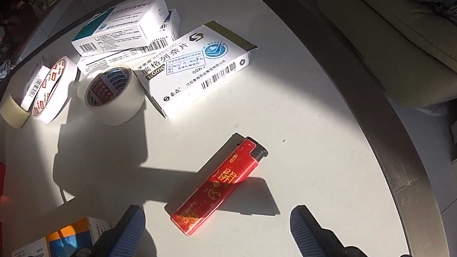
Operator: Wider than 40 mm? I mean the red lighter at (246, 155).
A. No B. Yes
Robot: A
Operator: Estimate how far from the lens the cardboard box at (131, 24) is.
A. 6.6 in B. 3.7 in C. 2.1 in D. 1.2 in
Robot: A
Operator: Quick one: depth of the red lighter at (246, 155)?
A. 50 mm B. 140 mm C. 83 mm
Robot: B
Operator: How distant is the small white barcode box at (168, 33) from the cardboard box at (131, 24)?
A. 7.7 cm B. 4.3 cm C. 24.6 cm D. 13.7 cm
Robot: B
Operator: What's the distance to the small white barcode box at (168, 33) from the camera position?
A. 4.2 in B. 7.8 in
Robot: B
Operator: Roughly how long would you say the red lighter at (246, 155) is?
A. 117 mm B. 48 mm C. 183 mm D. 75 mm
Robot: D
